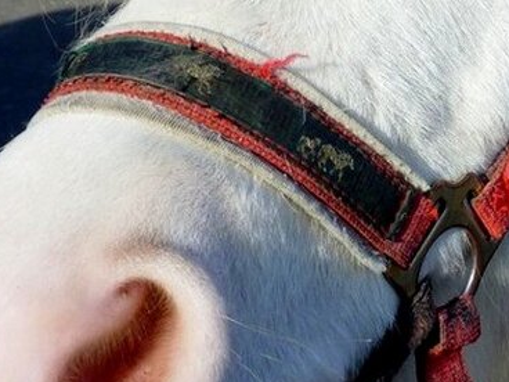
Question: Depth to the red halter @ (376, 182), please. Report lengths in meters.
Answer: ~0.558 meters.

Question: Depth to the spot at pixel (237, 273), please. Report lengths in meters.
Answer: ~0.519 meters.

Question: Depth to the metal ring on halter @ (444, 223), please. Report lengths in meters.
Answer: ~0.579 meters.

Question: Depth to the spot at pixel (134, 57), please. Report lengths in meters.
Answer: ~0.551 meters.

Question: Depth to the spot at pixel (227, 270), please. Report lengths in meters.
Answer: ~0.516 meters.

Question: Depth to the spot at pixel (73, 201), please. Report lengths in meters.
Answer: ~0.502 meters.

